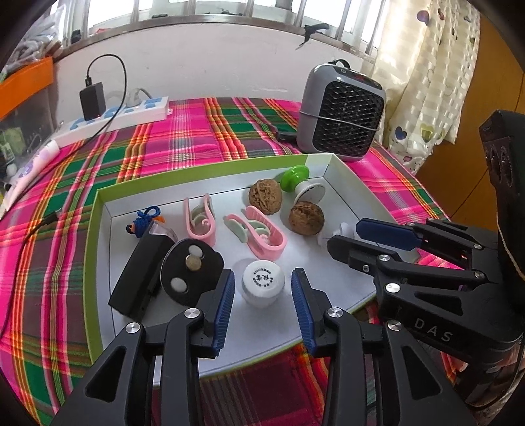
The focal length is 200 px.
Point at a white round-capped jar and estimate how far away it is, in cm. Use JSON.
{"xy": [262, 283], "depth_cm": 11.9}
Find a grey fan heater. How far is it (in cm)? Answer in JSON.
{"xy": [341, 114], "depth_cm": 20.8}
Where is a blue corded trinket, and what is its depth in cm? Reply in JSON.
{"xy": [142, 221], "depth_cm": 13.2}
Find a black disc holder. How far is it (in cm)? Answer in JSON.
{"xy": [190, 271], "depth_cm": 11.4}
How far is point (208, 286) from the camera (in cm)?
11.6
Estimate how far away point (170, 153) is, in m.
0.22
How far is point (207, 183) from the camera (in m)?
0.17
